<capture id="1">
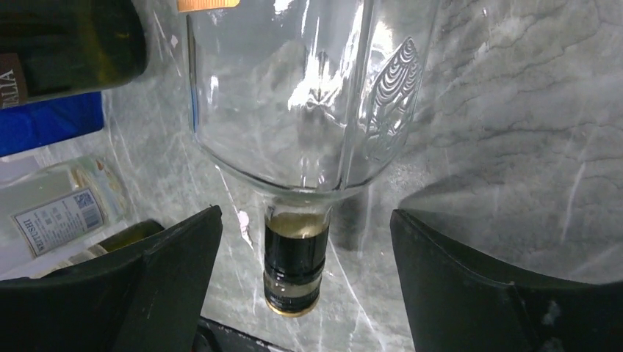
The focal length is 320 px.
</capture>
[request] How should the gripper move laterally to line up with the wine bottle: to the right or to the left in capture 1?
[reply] Left.
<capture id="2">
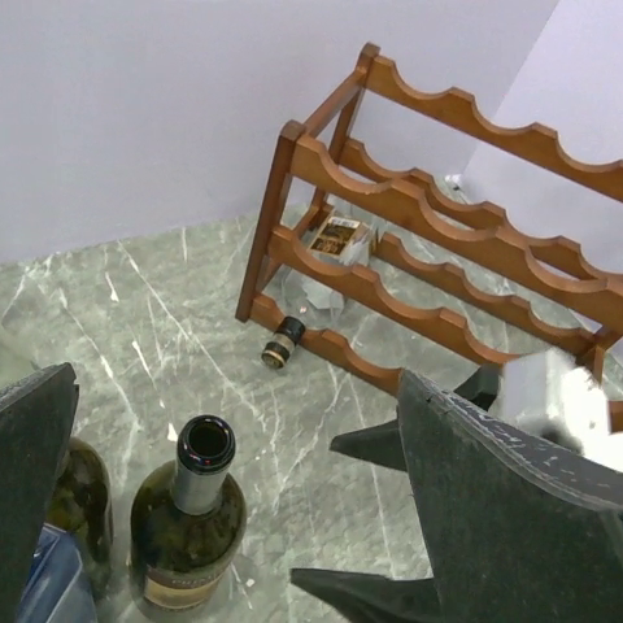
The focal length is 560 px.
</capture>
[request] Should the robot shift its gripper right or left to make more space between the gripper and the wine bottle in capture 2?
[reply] Right.
